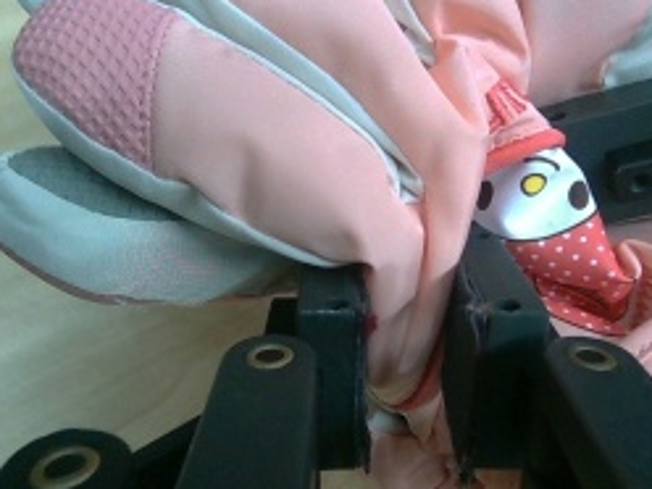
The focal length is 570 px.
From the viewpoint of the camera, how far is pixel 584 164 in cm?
8.4

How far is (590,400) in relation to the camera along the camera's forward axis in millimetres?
60

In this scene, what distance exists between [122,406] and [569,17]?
0.536ft

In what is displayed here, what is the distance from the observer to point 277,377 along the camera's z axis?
0.067 metres

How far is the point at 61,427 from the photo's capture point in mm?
173

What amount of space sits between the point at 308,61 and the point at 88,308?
0.145 m

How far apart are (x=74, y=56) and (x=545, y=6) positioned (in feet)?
0.210

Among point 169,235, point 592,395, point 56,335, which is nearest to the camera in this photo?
point 592,395

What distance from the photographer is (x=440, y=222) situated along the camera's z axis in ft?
0.271

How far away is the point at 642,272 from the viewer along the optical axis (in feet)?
0.287

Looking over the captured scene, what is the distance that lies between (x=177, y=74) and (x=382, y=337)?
0.048 m

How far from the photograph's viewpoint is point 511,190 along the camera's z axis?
8.6cm

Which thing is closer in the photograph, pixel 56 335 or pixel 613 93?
pixel 613 93

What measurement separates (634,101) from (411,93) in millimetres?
32

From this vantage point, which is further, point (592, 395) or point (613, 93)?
point (613, 93)

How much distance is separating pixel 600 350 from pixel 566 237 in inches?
0.82

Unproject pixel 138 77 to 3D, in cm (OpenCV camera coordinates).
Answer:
(-2.3, -2.1, 7.1)

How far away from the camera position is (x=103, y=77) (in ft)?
0.233

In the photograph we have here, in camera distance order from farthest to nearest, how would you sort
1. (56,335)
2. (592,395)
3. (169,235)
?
(56,335) > (169,235) > (592,395)

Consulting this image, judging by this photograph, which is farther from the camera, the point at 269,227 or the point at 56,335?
the point at 56,335

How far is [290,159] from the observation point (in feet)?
0.243

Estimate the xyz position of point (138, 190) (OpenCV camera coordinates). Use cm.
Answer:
(-2.5, -0.7, 7.8)

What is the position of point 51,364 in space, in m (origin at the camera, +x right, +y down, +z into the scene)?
(-0.086, 0.037, 0.180)
